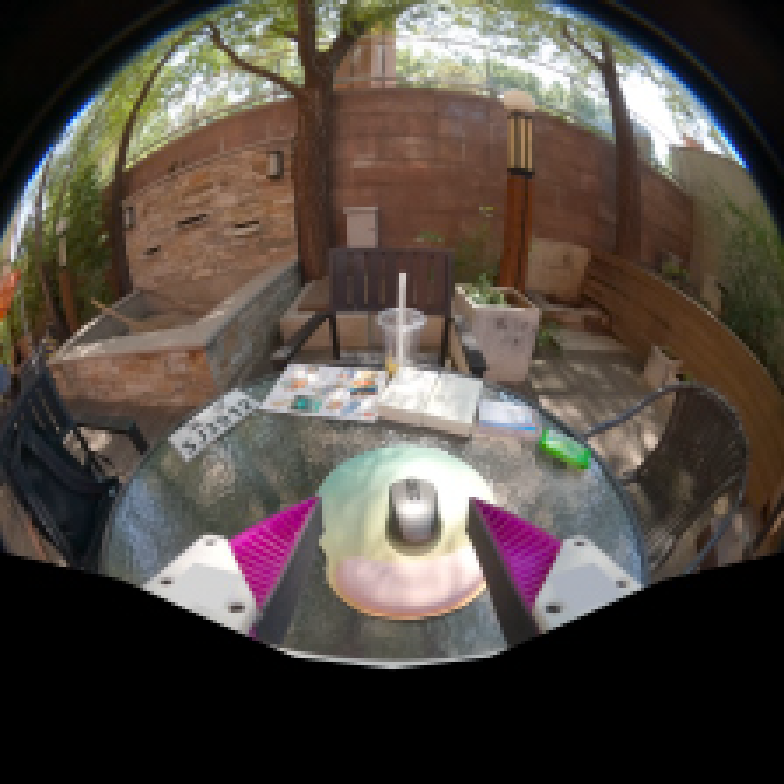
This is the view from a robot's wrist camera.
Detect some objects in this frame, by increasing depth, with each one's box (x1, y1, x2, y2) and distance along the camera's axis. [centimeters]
round pastel mouse pad: [318, 444, 494, 620], 26.5 cm
gray computer mouse: [388, 480, 438, 546], 31.8 cm
green plastic package: [539, 427, 592, 469], 41.8 cm
white license plate sign: [168, 392, 259, 462], 43.5 cm
open book: [378, 368, 483, 438], 49.0 cm
clear plastic cup: [378, 308, 427, 374], 53.2 cm
colorful sticker sheet: [259, 364, 388, 424], 55.2 cm
black chair: [273, 248, 486, 378], 112.0 cm
white stone planter: [455, 287, 542, 382], 167.9 cm
wooden lamp post: [497, 91, 536, 290], 171.6 cm

